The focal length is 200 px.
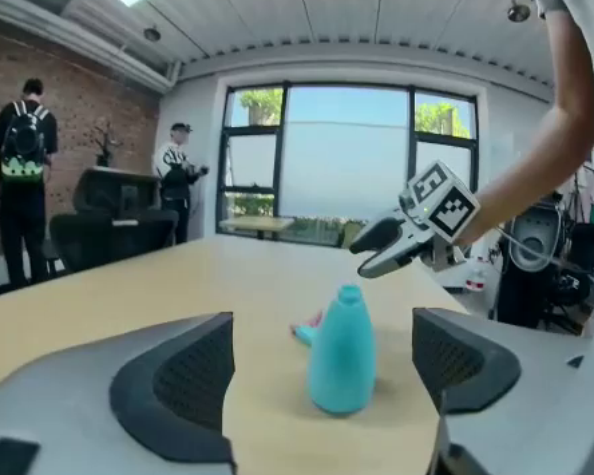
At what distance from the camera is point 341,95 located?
218.0 cm

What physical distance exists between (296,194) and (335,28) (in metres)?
2.052

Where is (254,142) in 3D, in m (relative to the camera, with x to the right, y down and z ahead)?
(-0.623, -1.337, 2.680)

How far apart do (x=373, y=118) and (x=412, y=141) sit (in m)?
0.562

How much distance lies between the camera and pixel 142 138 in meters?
2.331

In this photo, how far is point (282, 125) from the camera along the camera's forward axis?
2.469 meters

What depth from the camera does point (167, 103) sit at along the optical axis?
249.7 cm

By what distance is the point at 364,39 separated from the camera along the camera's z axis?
1599mm

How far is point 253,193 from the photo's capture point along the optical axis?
2833 mm

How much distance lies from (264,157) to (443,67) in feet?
8.464

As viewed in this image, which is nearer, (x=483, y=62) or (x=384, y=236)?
(x=384, y=236)

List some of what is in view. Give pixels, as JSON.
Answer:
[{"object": "person", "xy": [24, 196]}, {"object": "wide window", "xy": [324, 161]}]

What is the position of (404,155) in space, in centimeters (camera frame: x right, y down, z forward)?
(130.0, -98.1, 211.4)

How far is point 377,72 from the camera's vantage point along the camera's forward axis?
1795 millimetres

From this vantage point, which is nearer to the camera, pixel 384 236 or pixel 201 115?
pixel 384 236

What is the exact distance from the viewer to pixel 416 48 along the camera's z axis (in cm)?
148.4

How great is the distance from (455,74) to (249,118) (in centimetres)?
280.4
